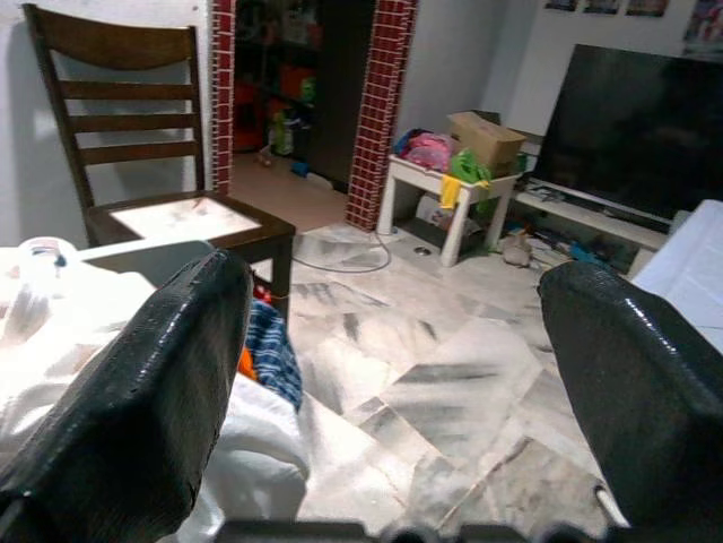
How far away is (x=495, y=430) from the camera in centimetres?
122.9

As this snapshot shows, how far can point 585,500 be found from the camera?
107.3 cm

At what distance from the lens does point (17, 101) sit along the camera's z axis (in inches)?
40.47

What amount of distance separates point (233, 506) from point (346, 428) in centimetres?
92.2

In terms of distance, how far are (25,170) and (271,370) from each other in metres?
0.99

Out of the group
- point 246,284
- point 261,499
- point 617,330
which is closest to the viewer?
point 617,330

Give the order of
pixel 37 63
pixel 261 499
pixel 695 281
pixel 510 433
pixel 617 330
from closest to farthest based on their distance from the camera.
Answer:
pixel 617 330, pixel 261 499, pixel 695 281, pixel 37 63, pixel 510 433

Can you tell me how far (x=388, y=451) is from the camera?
44.16 inches

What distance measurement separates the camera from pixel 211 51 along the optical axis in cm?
131.1

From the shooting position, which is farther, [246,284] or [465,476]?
[465,476]

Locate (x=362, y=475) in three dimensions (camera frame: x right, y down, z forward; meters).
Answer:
(0.005, 0.480, 1.052)

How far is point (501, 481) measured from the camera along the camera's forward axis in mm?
1087

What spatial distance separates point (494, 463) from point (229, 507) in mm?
1002

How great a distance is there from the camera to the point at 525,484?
3.579 ft

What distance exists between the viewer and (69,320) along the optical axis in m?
0.32

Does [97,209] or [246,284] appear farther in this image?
[97,209]

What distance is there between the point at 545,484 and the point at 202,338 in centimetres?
124.2

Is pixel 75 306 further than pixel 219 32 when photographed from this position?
No

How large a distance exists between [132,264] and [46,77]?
732mm

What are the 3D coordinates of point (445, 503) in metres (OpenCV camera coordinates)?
(0.192, 0.528, 1.017)

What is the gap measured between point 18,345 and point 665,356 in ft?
1.18

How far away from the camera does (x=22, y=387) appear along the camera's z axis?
0.24m

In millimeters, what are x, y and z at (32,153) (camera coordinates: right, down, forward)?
(-778, -270, 1084)
